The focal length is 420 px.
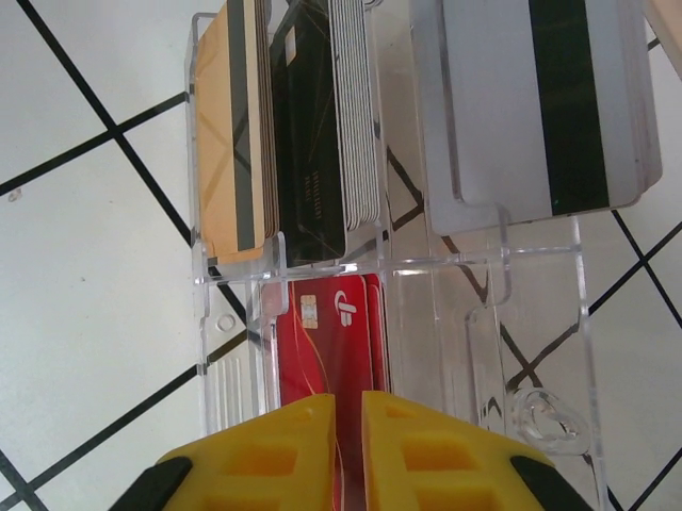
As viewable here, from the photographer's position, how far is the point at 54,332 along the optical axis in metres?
0.160

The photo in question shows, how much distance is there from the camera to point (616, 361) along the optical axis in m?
0.230

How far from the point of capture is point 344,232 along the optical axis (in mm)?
114

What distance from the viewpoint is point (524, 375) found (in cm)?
21.4

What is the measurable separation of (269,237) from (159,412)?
0.312 feet

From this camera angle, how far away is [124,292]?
6.59 inches

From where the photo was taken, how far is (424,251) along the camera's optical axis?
0.667ft

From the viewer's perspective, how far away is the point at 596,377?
0.741ft

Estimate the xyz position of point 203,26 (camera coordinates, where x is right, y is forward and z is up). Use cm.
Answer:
(-6.1, 18.4, 10.3)

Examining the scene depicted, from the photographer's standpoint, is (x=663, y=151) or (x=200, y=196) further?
(x=663, y=151)

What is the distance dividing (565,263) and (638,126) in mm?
148

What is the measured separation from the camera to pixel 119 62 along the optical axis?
0.174 metres

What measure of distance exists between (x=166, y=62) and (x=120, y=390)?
13.7 cm

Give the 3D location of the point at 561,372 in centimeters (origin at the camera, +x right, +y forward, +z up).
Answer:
(11.6, 22.0, -5.9)

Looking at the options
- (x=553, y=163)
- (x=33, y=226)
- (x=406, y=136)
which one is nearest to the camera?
(x=553, y=163)

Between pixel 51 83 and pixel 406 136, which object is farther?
pixel 406 136

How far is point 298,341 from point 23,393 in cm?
11.0
